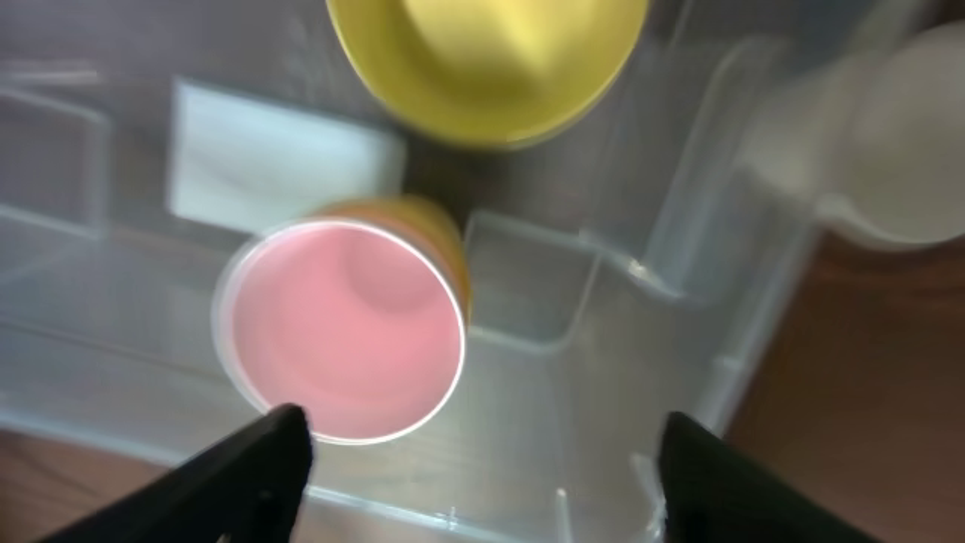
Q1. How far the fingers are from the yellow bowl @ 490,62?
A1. 16.6 cm

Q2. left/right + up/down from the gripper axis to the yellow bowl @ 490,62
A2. right by 0.4 cm and up by 6.5 cm

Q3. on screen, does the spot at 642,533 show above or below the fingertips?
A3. below

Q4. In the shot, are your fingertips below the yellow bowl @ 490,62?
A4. yes

